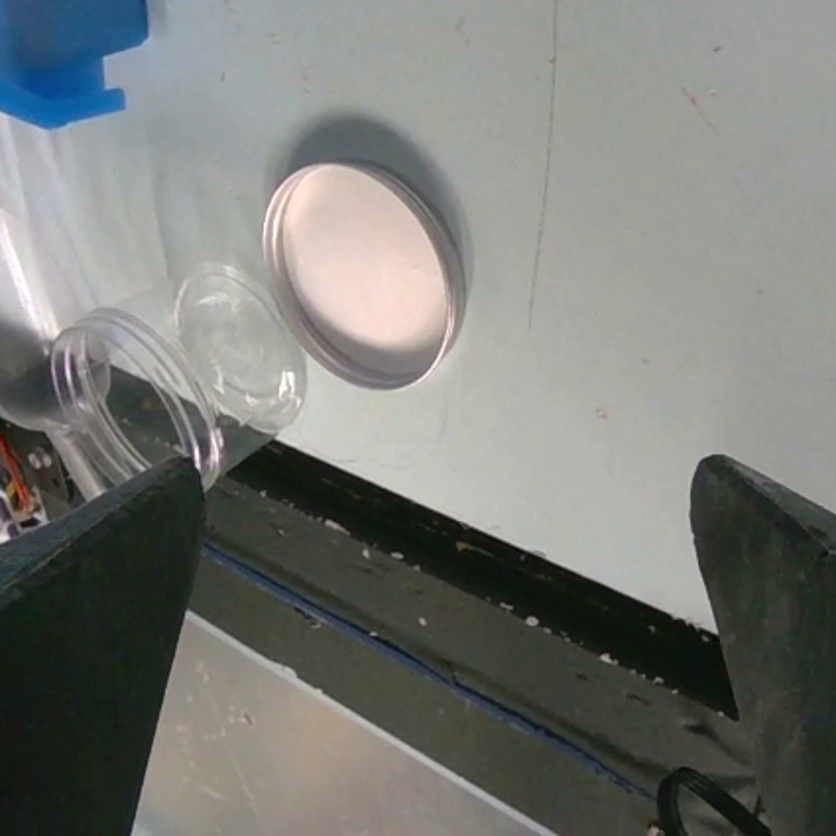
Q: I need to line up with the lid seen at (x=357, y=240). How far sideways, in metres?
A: left 0.032
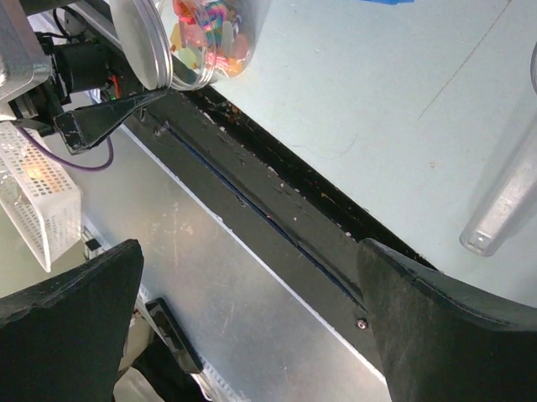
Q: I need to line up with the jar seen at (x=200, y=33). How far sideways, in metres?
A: left 0.043
